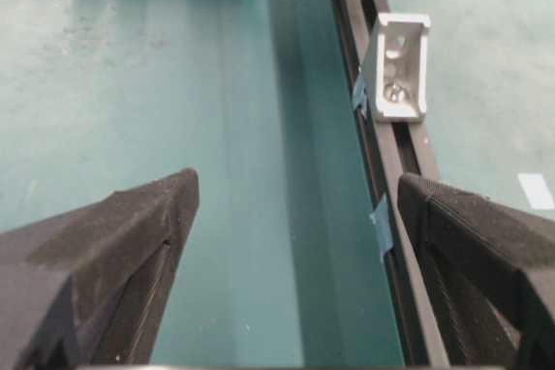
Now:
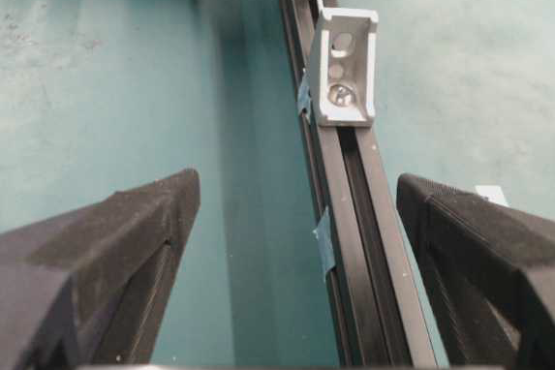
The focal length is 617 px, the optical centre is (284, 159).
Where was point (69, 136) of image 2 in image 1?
[145, 129]
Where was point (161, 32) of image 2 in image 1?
[221, 31]
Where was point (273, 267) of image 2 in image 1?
[333, 249]
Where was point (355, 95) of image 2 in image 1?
[408, 92]
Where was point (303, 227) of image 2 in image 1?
[362, 212]
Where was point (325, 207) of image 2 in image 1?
[382, 195]
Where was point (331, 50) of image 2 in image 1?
[386, 52]
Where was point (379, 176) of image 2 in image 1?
[431, 168]
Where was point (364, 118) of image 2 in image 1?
[417, 114]
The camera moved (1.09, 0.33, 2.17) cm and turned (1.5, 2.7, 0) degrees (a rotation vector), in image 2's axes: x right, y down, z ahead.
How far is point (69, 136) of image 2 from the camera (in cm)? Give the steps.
Match in image 1: (145, 129)
Lens distortion: small
Corrected for the turn = (145, 129) rotated by (-1.5, -2.7, 0) degrees = (114, 145)
Shift in x = 114 - 69 = 45 px
Pixels from centre = 114 - 284 = -170 px
Depth = (focal length * move right - pixels from centre * move ahead) / shift = (617 * 1.09 - (-170) * 2.17) / 45 = (672.53 - (-368.9)) / 45 = 1041.43 / 45 = 23.1 cm
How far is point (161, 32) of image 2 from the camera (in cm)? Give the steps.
Match in image 1: (221, 31)
Lens distortion: small
Corrected for the turn = (221, 31) rotated by (-1.5, -2.7, 0) degrees = (192, 47)
Shift in x = 192 - 161 = 31 px
Pixels from centre = 192 - 284 = -92 px
Depth = (focal length * move right - pixels from centre * move ahead) / shift = (617 * 1.09 - (-92) * 2.17) / 31 = (672.53 - (-199.64)) / 31 = 872.17 / 31 = 28.1 cm
